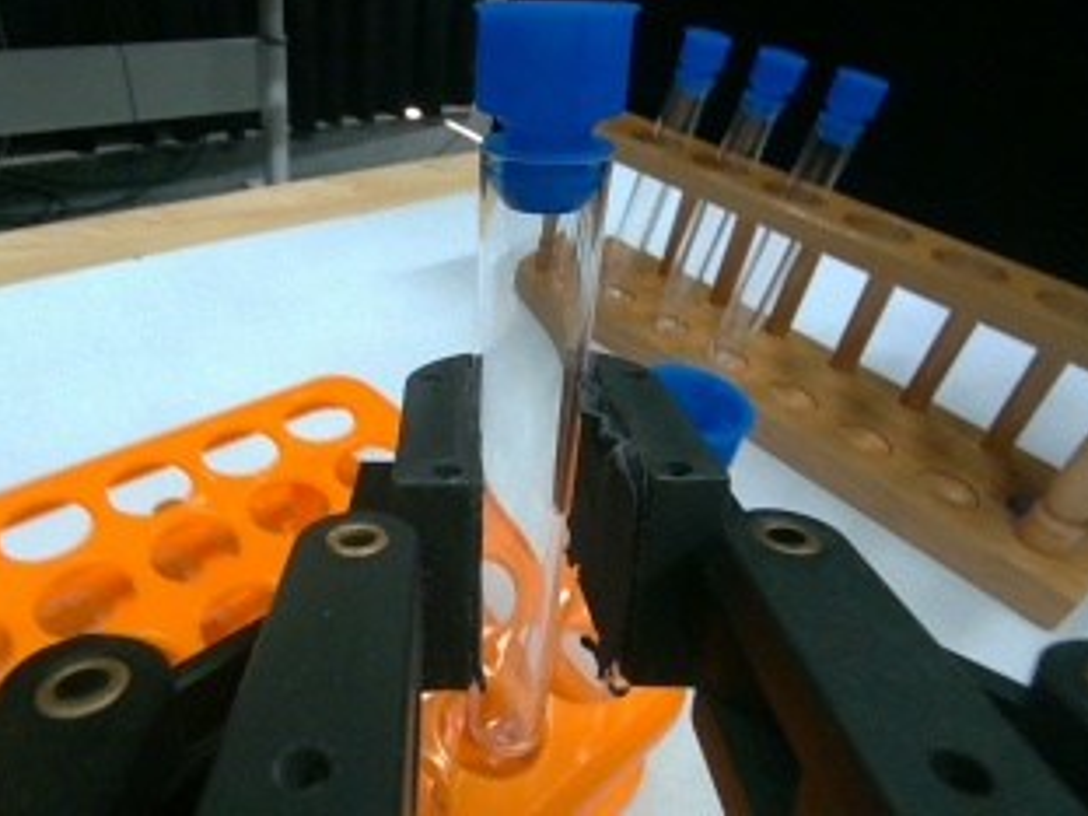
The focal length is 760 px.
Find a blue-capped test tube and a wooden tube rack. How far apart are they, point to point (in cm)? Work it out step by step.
Blue-capped test tube: at (858, 89), depth ≈ 23.9 cm
Wooden tube rack: at (1023, 523), depth ≈ 23.9 cm
Gap in the image plane ≈ 14.7 cm
Depth gap = 23.9 - 23.9 = 0.0 cm
Straight-line distance = sqrt(gap in the image plane^2 + depth gap^2) = sqrt(14.7^2 + 0.0^2) = 14.7 cm
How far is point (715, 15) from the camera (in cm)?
102.3
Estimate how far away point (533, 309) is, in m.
0.07
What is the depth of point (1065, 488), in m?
0.22
